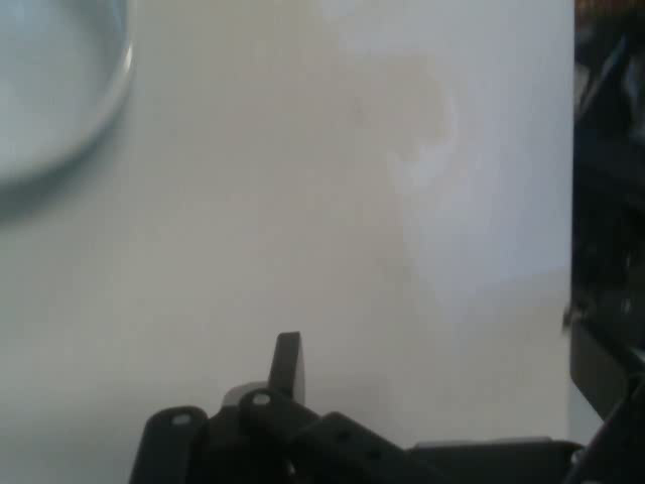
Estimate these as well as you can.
Give the depth of the surface at column 96, row 190 relative to the camera. -> about 13.1in
Range to the surface at column 116, row 442? -> about 12.9in
Camera-to-surface at column 331, row 122 range? -> about 13.5in
Quick check: how far is the surface at column 331, row 118 from the surface at column 96, row 190? -> about 5.3in
Need depth of the surface at column 210, row 102 from the camera. -> about 13.3in
How far off is the surface at column 331, row 122 from the surface at column 210, row 102? -> about 2.7in
